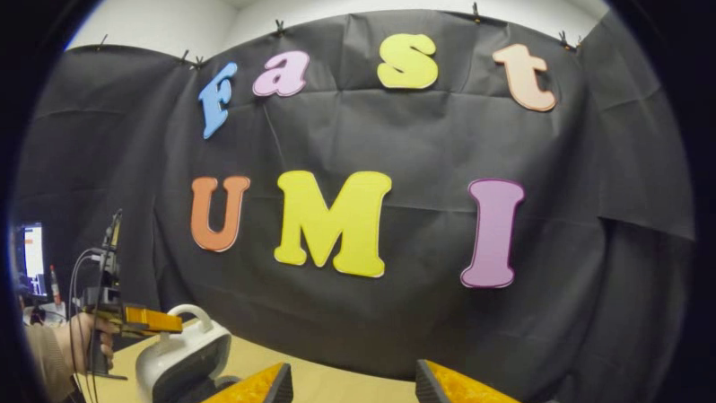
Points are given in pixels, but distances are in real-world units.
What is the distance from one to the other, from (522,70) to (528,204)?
0.462 meters

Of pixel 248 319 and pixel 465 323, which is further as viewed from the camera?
pixel 248 319

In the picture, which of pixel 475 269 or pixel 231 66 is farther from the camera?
pixel 231 66

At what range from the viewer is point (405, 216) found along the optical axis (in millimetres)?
753

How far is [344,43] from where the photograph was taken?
2.802 feet

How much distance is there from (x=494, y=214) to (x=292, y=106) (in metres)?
0.692

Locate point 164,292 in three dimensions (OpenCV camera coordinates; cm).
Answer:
(-87.0, 41.1, 105.2)

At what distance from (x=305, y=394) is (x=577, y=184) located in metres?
1.006

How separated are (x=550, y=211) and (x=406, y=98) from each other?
512 mm

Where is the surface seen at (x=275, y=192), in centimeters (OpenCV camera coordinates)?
(-24.7, -3.8, 87.8)

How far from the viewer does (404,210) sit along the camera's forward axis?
755 mm

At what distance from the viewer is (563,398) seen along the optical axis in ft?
1.864

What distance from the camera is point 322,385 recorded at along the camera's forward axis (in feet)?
2.239

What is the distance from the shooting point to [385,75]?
79.9 cm

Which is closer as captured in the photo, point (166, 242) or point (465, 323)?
point (465, 323)

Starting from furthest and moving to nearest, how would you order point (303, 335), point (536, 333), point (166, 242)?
point (166, 242)
point (303, 335)
point (536, 333)

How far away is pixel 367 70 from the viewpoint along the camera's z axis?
819 mm

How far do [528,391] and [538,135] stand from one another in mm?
849

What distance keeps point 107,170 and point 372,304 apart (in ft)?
3.619

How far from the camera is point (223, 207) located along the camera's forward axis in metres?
0.948

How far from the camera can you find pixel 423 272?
2.383ft

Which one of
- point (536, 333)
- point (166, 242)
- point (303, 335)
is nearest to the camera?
point (536, 333)

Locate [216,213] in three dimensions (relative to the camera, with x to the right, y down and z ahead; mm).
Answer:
(-494, 26, 957)
